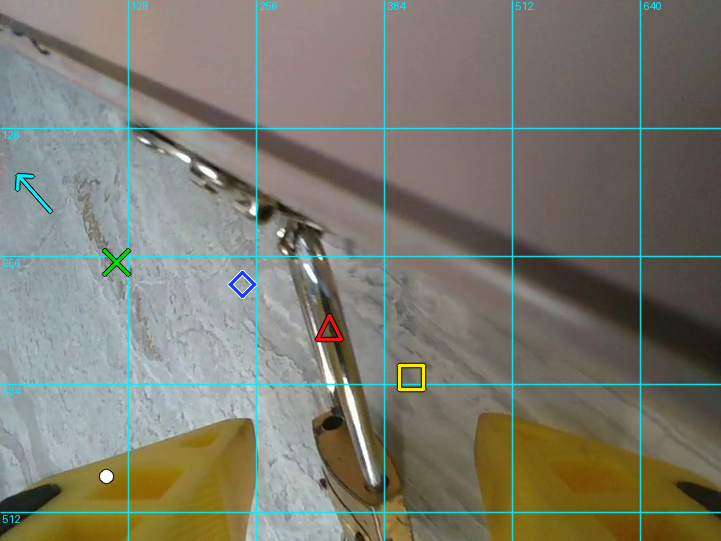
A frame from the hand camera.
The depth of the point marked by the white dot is 0.07 m.
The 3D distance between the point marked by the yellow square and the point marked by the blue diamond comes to 0.07 m.
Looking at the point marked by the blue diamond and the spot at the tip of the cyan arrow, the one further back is the spot at the tip of the cyan arrow.
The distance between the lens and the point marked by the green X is 0.20 m.
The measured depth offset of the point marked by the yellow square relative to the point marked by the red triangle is 0.03 m.
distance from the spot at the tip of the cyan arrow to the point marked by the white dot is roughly 0.28 m
